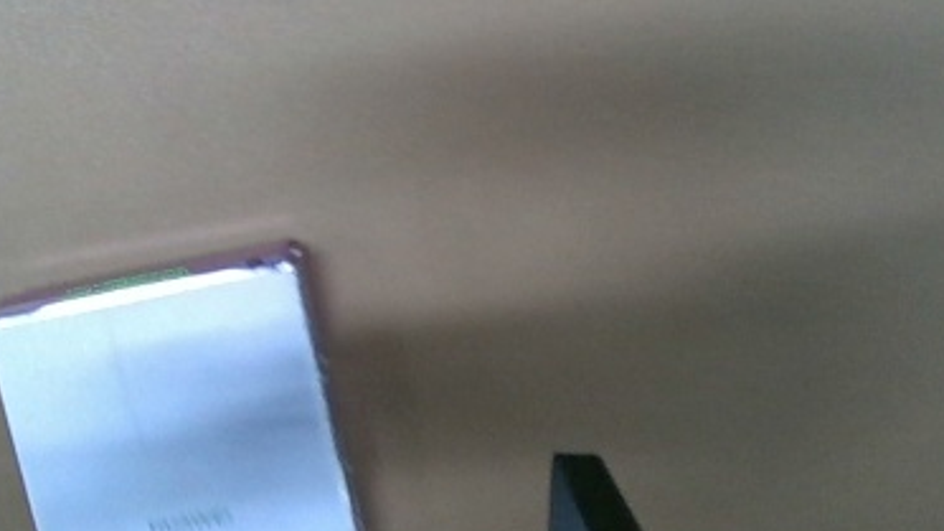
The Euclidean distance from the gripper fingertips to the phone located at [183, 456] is 7 centimeters.
